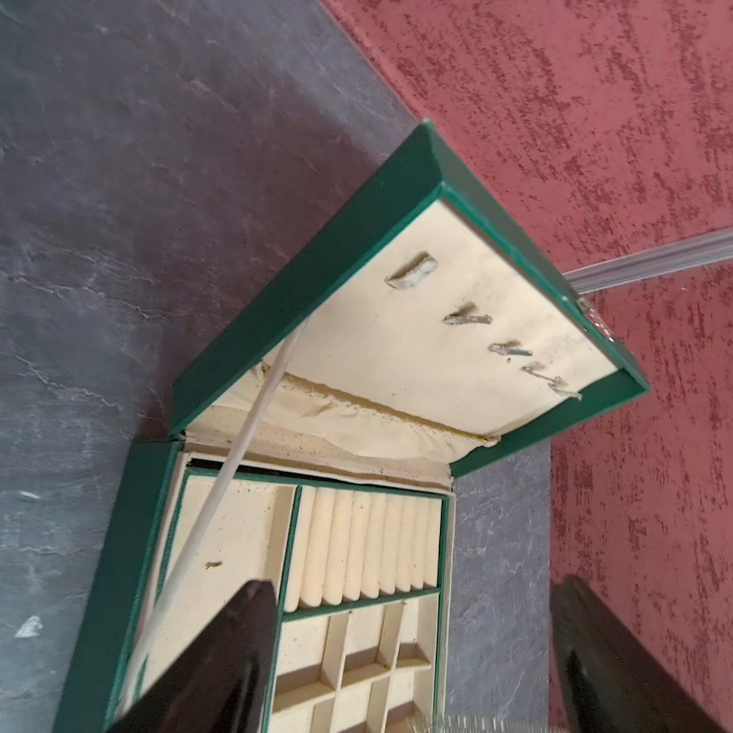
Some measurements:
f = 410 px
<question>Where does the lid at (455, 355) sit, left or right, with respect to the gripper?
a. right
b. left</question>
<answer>a</answer>
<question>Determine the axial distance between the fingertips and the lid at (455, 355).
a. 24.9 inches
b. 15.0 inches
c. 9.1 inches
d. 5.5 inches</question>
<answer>d</answer>
